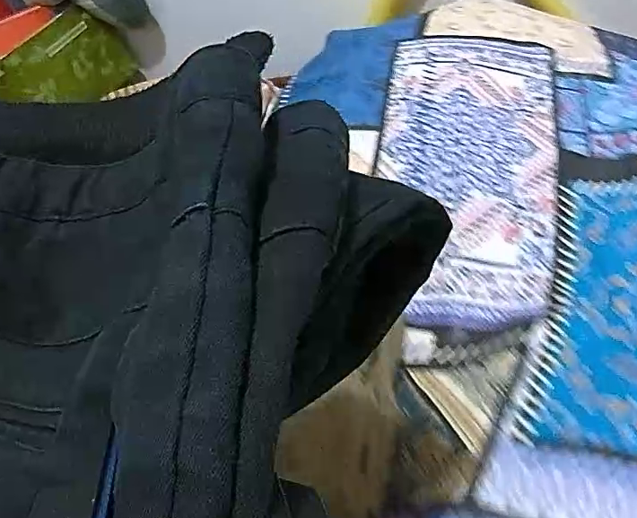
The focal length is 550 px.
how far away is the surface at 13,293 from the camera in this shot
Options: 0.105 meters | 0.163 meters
0.163 meters
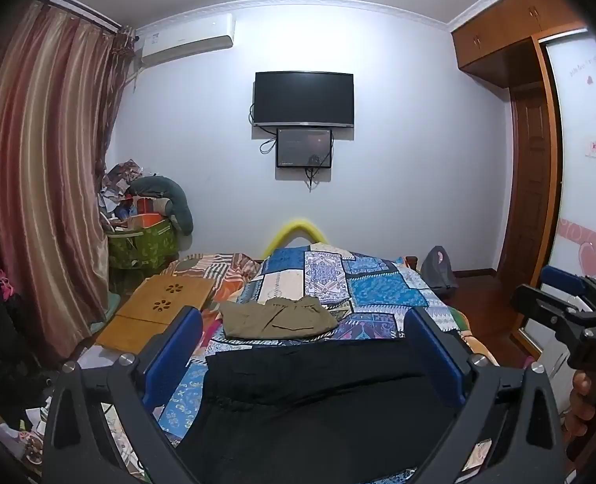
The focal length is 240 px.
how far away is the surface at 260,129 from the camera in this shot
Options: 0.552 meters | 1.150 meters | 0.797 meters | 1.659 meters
1.659 meters
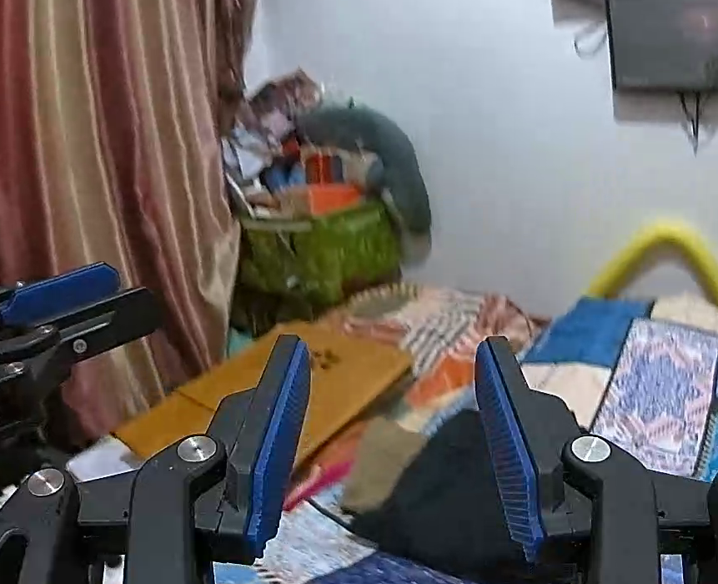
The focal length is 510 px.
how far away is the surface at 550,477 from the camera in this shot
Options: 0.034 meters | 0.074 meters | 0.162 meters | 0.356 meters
0.074 meters
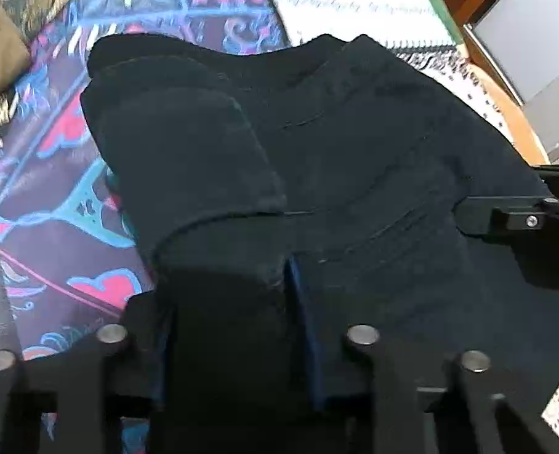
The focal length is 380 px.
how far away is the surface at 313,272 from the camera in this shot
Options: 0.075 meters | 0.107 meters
0.107 meters
